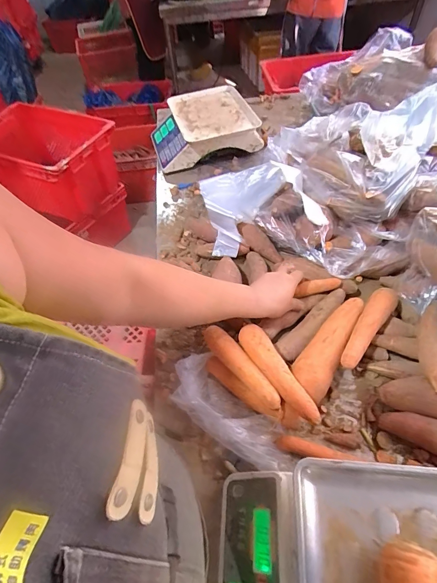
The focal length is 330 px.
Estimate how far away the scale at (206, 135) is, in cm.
100.7
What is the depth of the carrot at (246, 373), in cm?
53.8
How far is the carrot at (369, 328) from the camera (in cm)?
55.3
